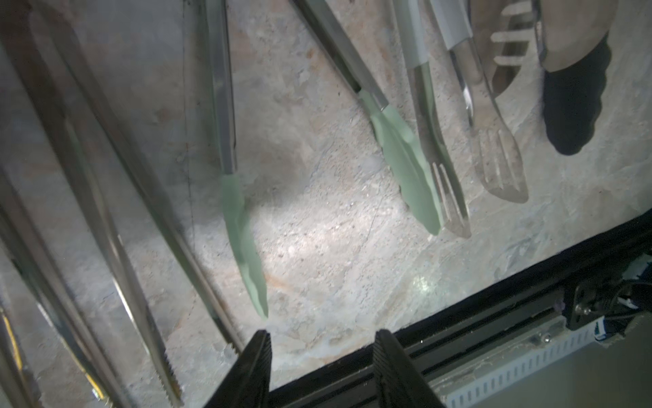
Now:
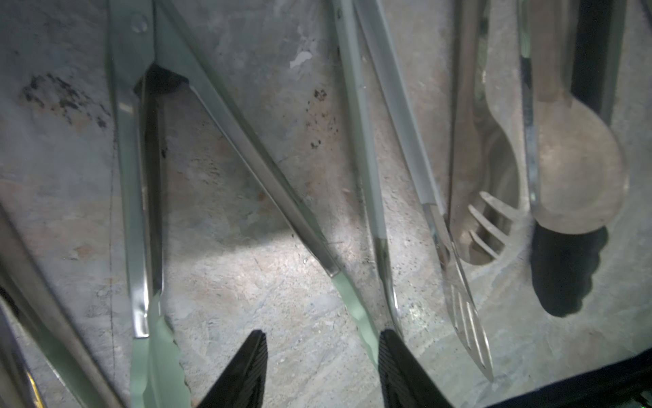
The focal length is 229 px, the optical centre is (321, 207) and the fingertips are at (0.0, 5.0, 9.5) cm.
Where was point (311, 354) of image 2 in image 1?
[361, 219]
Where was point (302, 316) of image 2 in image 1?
[352, 179]
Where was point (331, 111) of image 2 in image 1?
out of view
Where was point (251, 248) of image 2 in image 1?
[304, 108]
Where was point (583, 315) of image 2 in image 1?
[593, 173]
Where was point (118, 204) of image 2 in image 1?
[189, 65]
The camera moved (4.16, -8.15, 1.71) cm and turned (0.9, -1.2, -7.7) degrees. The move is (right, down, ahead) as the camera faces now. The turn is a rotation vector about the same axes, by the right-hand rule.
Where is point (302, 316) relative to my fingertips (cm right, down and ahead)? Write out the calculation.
Same point in image 1: (352, 179)
Lens distortion: small
Without the rotation = (352, 179) rotated by (-0.9, 1.2, 7.7) degrees = (360, 187)
Parallax in y = 187 - 316 = -129 px
Pixels from centre = 187 - 207 = -20 px
Depth = (focal length * move down - pixels from centre * move ahead) / parallax = (229 * (-8.15) - (-20) * 1.71) / (-129) = (-1866.35 - (-34.2)) / (-129) = -1832.15 / (-129) = 14.2 cm
Right of the camera ~ -1.2 cm
Down from the camera ~ 6.4 cm
From the fingertips = (right, down, depth) - fingertips = (-1.2, 6.4, 14.2) - (0.0, 5.0, 9.5) = (-1.2, 1.4, 4.7) cm
If I closed now, would that point be between the fingertips? no
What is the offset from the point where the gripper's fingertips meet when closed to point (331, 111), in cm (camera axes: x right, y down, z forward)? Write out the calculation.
Same point in image 1: out of view, so can't triangulate
Depth ~ 12.1 cm
Right of the camera ~ 0.5 cm
Down from the camera ~ -4.8 cm
From the fingertips = (right, down, depth) - fingertips = (0.5, -4.8, 12.1) - (0.0, 5.0, 9.5) = (0.5, -9.8, 2.6) cm
If I closed now, would that point be between the fingertips? no
